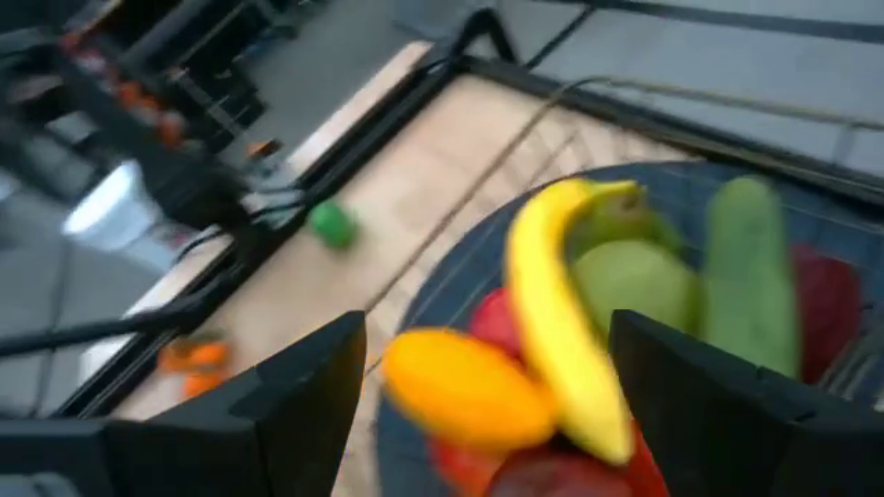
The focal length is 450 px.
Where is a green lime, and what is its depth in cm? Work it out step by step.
Location: (333, 225)
Edge pixels: (314, 207), (350, 242)
Size in the image = sqrt((350 - 314)^2 + (242 - 207)^2) = 50 px
Real size ≈ 5.7 cm
Depth = focal length * real size / size in the image = 450 * 5.7 / 50 = 51.3 cm
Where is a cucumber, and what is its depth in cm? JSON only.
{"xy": [750, 316], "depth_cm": 19.0}
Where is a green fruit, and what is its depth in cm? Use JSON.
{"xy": [630, 275], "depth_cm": 22.8}
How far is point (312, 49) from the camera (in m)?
3.375
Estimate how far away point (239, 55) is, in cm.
388.2
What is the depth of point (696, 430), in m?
0.075
